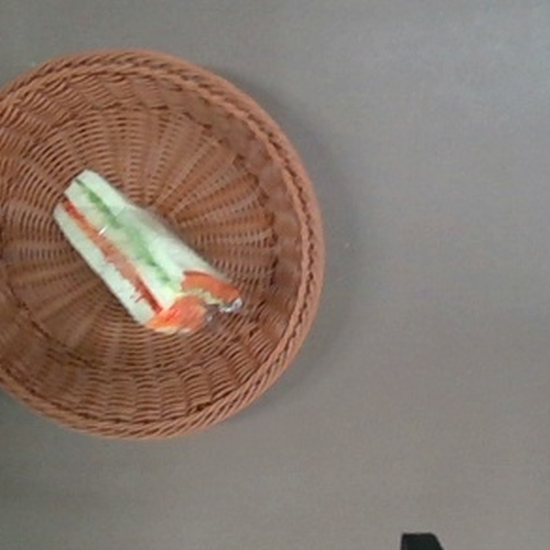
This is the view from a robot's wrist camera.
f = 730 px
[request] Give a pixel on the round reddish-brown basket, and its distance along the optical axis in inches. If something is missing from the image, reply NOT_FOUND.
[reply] (8,305), 23 in
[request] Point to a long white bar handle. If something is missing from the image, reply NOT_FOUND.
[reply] NOT_FOUND
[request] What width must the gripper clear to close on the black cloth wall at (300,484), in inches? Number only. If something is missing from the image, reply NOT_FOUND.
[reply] NOT_FOUND
